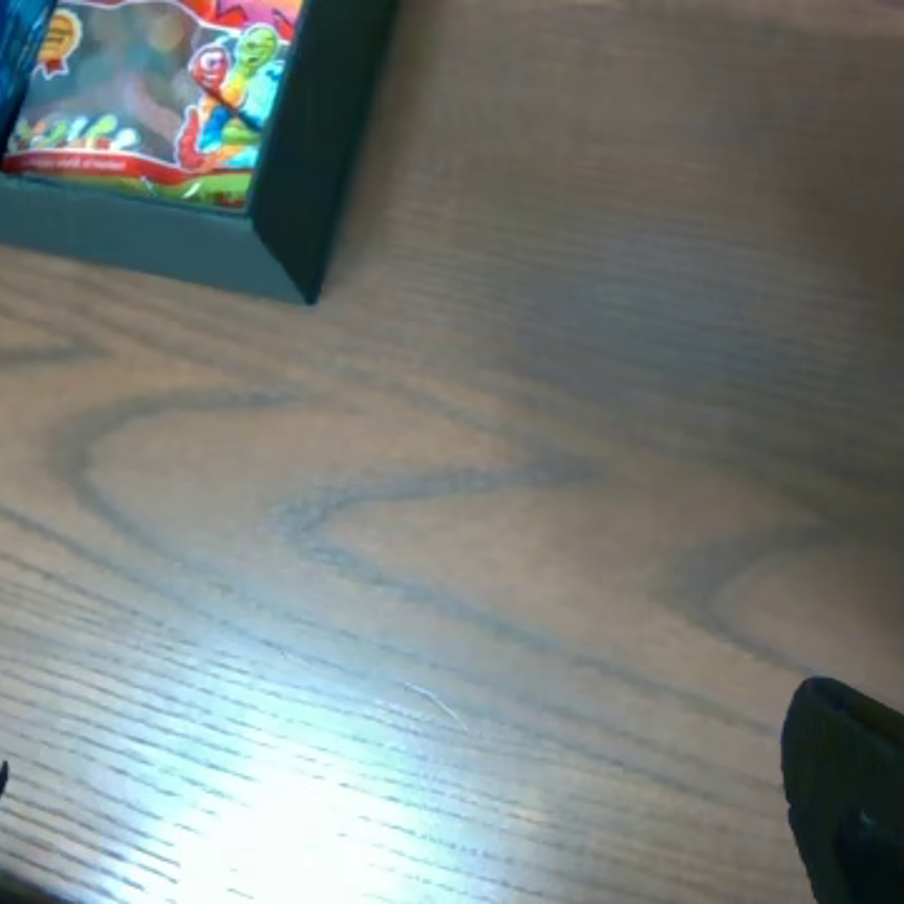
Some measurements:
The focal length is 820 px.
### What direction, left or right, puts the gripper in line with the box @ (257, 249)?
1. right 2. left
2

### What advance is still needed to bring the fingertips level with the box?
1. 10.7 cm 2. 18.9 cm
2

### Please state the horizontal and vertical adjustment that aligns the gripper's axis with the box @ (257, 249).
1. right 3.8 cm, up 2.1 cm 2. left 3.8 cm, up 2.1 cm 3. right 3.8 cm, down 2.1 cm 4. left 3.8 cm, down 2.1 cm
2

